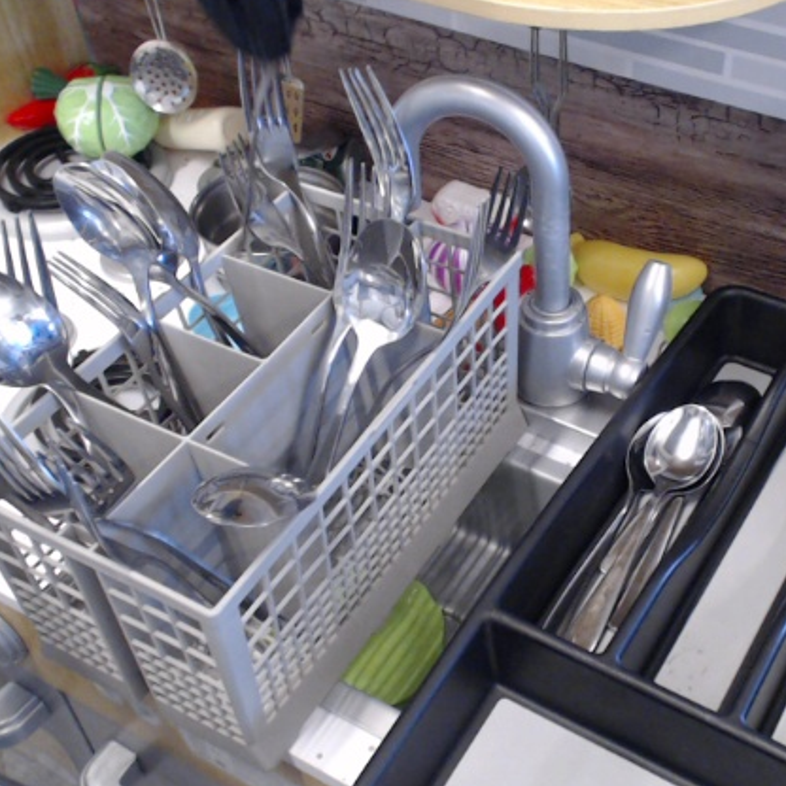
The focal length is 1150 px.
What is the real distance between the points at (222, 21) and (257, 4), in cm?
2.4
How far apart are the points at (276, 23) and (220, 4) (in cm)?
2.2
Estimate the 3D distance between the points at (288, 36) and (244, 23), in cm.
2.2
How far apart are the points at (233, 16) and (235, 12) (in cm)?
0.2
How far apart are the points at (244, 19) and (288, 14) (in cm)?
3.1
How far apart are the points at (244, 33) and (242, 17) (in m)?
0.006
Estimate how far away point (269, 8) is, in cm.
44.6
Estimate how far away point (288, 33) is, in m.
0.462
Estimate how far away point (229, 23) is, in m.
0.461
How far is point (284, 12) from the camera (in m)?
0.448
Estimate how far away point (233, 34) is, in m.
0.468
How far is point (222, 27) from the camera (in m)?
0.464
